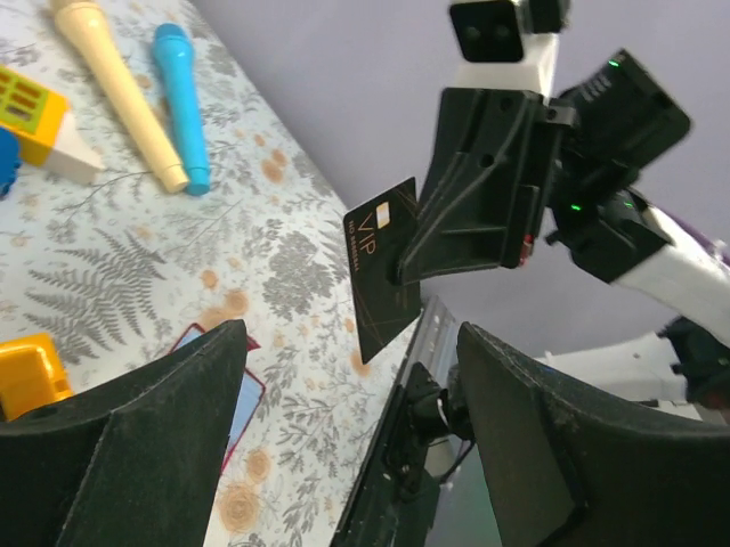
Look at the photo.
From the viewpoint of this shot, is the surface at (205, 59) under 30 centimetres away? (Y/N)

N.

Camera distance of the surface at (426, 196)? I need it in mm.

About 245 millimetres from the camera.

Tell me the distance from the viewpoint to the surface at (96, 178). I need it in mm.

It's 432 millimetres away.

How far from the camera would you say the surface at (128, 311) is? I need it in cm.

Roughly 39.8 centimetres from the viewpoint.

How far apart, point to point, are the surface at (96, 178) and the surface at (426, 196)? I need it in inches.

Just about 13.8 inches.

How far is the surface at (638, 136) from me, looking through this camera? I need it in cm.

28.8 centimetres or so.

